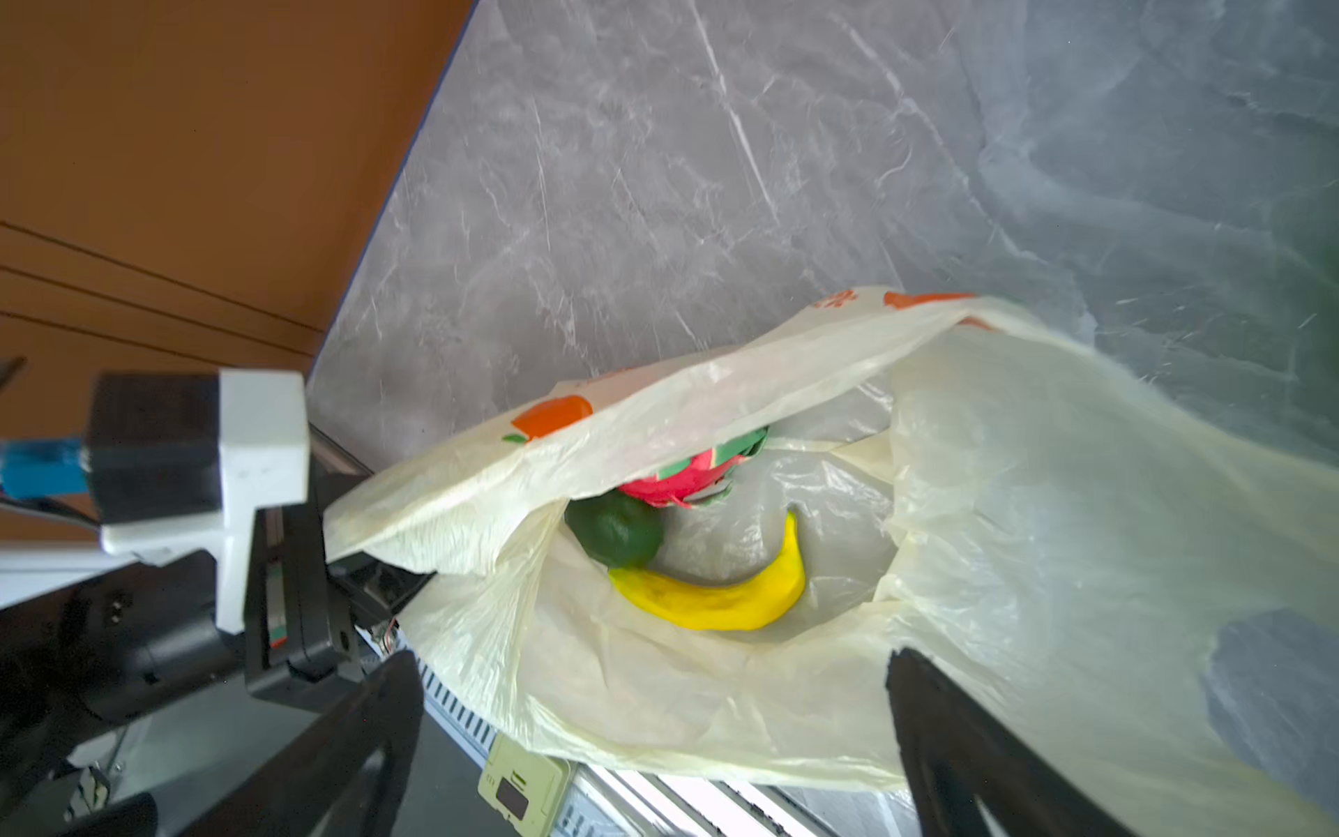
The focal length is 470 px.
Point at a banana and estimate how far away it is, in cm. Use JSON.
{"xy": [746, 605], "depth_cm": 34.8}
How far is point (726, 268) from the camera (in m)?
0.425
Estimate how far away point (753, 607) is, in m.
0.347
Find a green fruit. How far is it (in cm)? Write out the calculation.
Pixel: (616, 527)
Edges: (596, 560), (628, 496)
Apparent size = √((628 − 596)² + (560 − 496)²) = 72 px
Real size ≈ 5.4 cm
Distance = focal length × real size ÷ apparent size = 470 × 5.4 ÷ 72 = 35.2 cm
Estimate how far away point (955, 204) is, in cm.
36.5
